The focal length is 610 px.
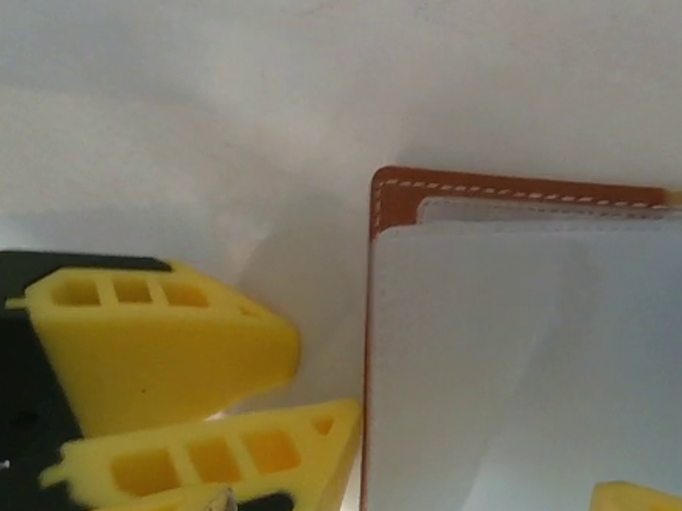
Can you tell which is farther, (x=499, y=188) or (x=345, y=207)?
(x=345, y=207)

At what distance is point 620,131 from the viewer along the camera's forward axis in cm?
10.4

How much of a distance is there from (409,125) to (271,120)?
0.040 m

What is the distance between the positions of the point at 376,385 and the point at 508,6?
2.97 inches

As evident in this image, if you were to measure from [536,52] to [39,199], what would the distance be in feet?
0.596

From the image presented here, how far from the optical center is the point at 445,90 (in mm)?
124

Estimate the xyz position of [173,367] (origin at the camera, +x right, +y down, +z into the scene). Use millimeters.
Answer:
(-39, 27, 148)

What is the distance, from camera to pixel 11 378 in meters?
0.131

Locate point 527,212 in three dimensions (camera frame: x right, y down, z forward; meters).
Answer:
(0.035, -0.008, 0.111)

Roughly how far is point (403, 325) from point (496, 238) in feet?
0.078

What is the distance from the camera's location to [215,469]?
0.112 metres

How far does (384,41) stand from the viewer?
0.429 ft

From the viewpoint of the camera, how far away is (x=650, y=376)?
9.6 centimetres

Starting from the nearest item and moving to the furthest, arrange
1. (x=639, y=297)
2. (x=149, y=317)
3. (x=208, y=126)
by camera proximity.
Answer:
(x=639, y=297)
(x=149, y=317)
(x=208, y=126)

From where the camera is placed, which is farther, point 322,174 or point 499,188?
point 322,174

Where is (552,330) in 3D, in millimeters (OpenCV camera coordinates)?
(37, 13, 102)

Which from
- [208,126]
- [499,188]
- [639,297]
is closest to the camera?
[639,297]

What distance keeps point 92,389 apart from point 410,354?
0.075 m

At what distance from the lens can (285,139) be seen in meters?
0.151

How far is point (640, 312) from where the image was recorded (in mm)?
95

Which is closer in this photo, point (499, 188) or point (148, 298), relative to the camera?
point (499, 188)

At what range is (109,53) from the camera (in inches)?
7.43
